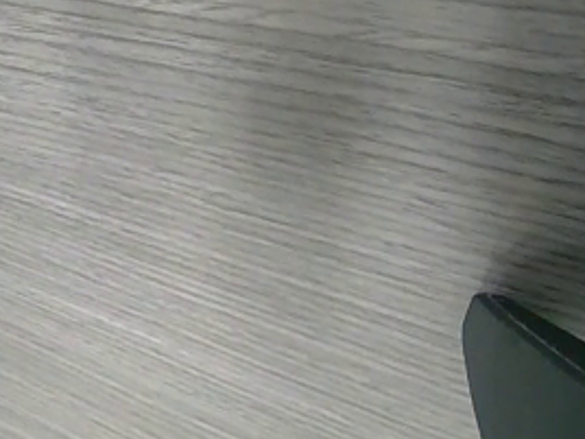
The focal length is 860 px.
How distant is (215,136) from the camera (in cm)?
16.9

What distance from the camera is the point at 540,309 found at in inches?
5.85

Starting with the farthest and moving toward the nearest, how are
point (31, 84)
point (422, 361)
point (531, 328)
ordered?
point (31, 84), point (422, 361), point (531, 328)

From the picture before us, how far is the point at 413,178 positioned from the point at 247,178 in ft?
0.116

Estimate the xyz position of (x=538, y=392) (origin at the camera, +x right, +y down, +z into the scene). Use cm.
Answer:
(3.3, 2.3, 11.7)

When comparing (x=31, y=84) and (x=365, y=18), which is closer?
(x=365, y=18)

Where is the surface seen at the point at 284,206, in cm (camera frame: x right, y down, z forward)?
(-0.2, -0.3, 16.7)

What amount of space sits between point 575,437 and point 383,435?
0.077 m

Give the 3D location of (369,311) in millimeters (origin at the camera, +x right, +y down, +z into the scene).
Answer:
(15, 18, 167)

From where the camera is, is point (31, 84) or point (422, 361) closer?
point (422, 361)

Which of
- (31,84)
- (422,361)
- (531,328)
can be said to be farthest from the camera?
(31,84)

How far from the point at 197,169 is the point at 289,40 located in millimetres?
37

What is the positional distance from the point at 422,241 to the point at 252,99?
0.041 m

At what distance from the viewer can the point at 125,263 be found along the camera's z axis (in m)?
0.199

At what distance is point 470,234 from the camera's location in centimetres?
14.9

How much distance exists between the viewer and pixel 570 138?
0.438 feet

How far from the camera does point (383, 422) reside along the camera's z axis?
178 millimetres

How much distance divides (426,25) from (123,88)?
0.069 metres

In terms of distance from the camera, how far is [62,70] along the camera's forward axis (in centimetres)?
18.3

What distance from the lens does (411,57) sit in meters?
0.141

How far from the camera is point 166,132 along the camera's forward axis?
17.5cm

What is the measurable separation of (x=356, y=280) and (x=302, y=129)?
31 millimetres
